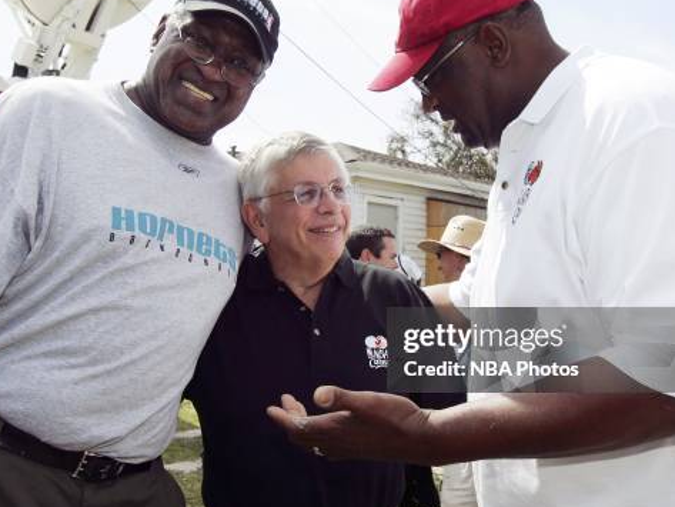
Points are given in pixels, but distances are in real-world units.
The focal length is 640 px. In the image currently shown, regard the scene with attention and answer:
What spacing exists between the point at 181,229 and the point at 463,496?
3098 millimetres

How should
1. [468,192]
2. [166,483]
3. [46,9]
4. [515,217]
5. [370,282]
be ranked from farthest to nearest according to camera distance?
[468,192], [46,9], [370,282], [166,483], [515,217]

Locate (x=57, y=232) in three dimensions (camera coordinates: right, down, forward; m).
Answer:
(-0.80, -0.06, 1.79)

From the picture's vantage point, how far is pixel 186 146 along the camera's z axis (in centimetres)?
220

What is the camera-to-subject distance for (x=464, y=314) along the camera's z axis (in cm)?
239

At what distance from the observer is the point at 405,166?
15.7 metres

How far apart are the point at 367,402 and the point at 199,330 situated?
89 cm

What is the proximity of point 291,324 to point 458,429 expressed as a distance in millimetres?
1223

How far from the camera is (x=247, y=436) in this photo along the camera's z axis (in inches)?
89.0

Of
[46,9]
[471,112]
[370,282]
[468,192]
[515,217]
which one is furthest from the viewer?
[468,192]

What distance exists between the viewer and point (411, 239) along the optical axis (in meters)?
15.8

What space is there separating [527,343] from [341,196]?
133 cm

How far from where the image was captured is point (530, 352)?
1439mm

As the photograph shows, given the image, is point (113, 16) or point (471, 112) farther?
point (113, 16)

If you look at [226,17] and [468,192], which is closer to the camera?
[226,17]

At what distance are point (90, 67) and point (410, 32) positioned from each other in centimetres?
945

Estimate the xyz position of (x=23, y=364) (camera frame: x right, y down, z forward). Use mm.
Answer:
(-854, 303, 1705)

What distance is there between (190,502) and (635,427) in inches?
181

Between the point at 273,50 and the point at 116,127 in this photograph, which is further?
the point at 273,50

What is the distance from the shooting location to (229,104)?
226 cm

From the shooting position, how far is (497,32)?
1619 mm

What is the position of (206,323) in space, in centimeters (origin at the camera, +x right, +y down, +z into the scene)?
(-42, 23, 205)

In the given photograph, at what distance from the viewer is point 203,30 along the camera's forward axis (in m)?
2.19
